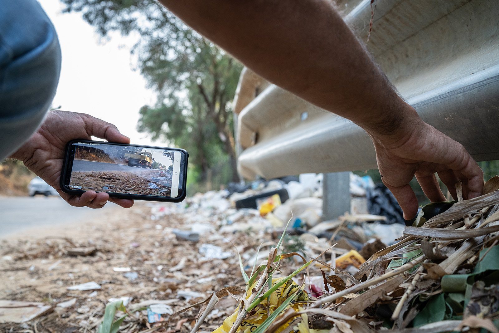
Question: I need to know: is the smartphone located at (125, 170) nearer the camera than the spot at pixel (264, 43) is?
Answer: No.

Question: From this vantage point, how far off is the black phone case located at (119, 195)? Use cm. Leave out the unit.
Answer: 43.0

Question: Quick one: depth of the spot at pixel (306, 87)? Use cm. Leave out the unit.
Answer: 26.5

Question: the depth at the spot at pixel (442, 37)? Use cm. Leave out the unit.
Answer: 38.9

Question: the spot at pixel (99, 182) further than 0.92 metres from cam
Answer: No.

